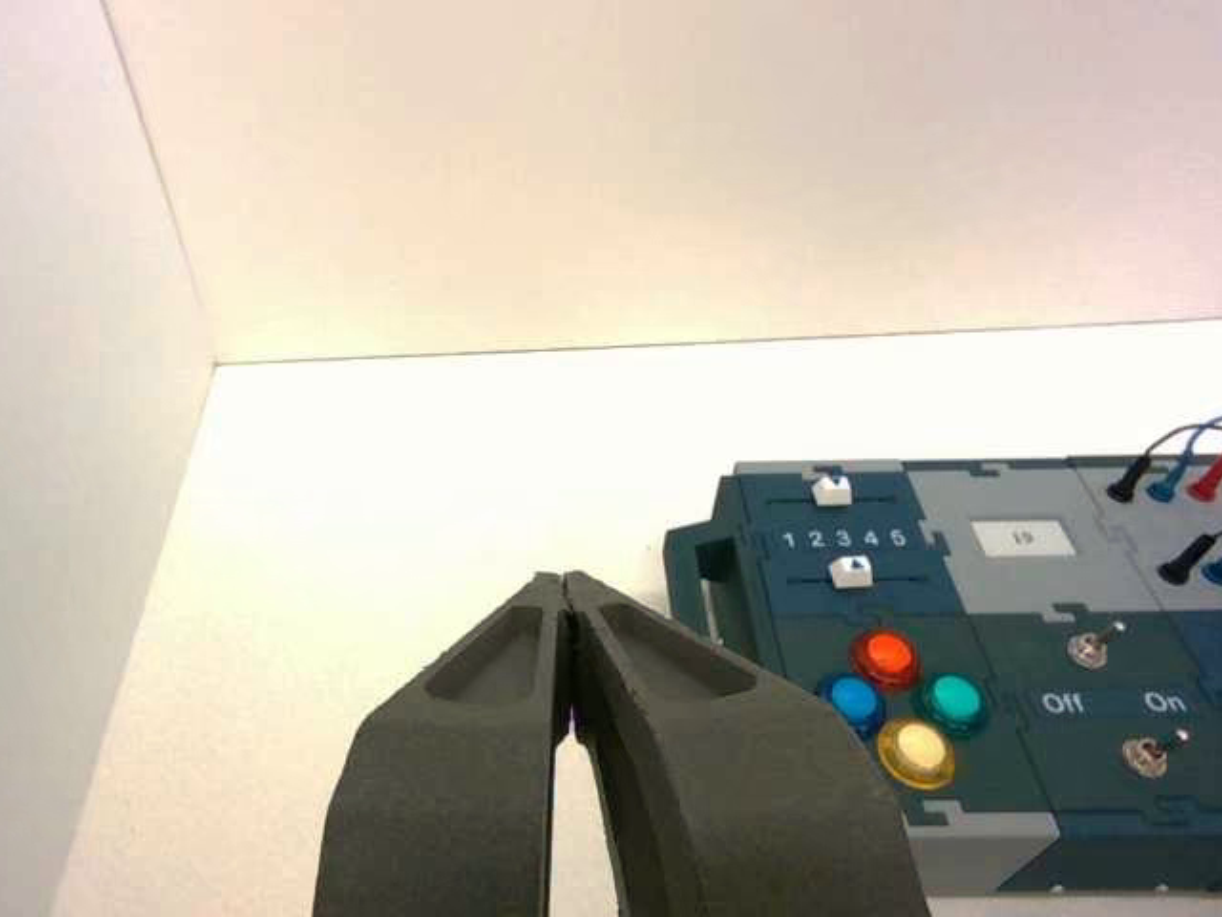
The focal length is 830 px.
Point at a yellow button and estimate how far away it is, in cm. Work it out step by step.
Pixel: (913, 746)
Endpoints: (915, 721), (915, 788)
Span in the image = 788 - 721 = 67 px
Physical span: about 2.9 cm
Distance from the camera = focal length * physical span / span in the image = 830 * 2.9 / 67 = 35.9 cm
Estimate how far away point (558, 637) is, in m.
0.11
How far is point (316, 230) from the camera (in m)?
0.63
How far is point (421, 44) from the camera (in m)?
0.55
